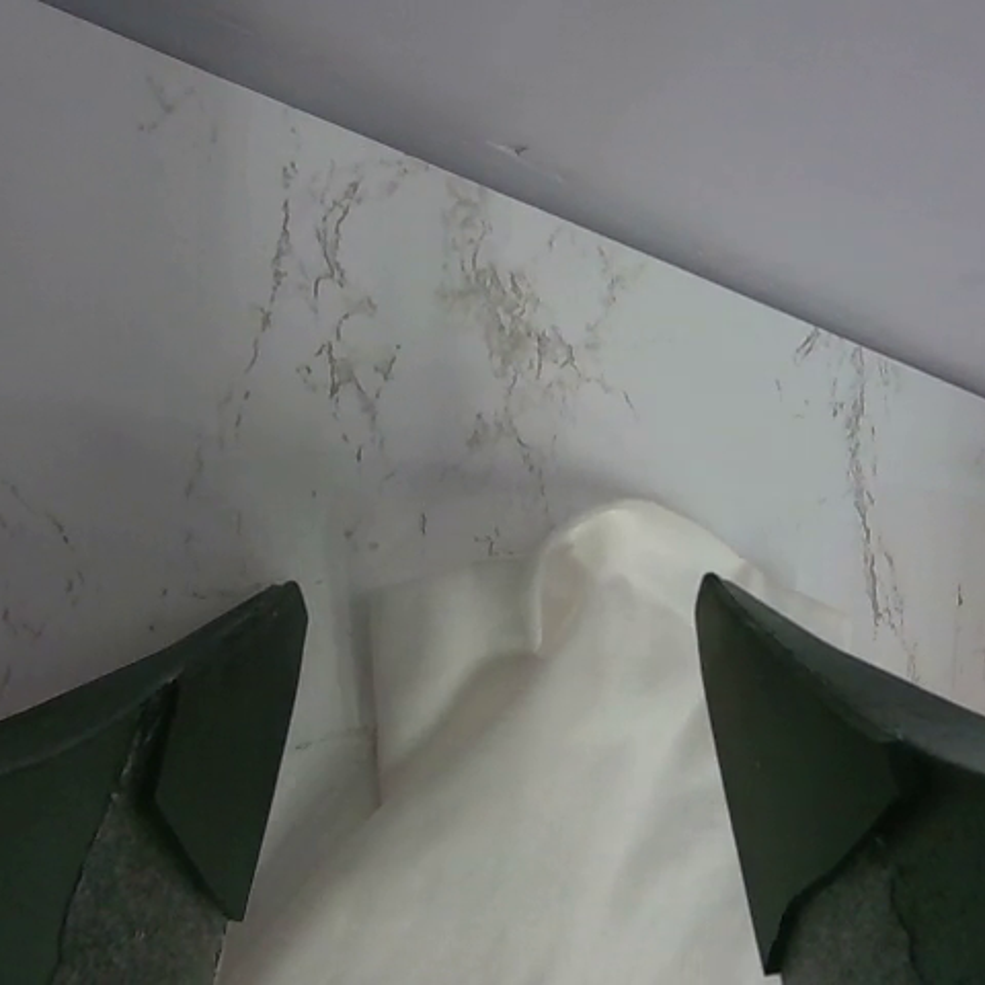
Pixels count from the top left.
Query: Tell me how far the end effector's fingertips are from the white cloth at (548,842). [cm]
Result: 8.3
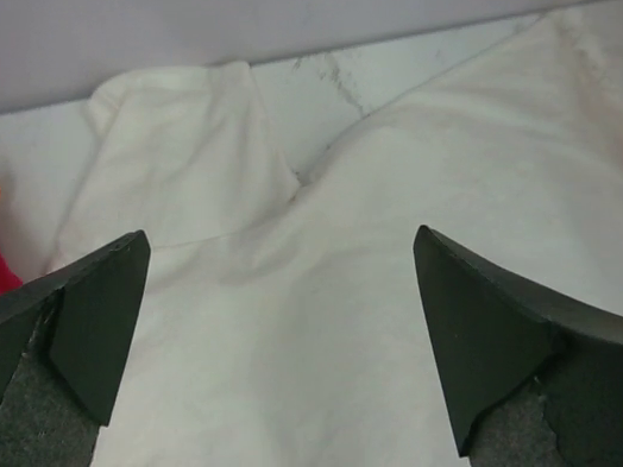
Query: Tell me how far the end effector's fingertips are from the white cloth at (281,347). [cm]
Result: 28.2
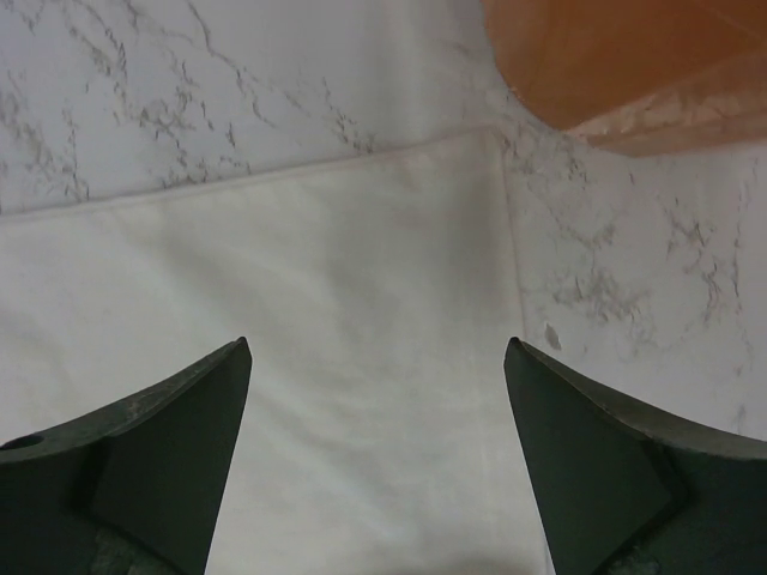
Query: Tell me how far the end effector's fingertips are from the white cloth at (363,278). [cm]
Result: 6.6
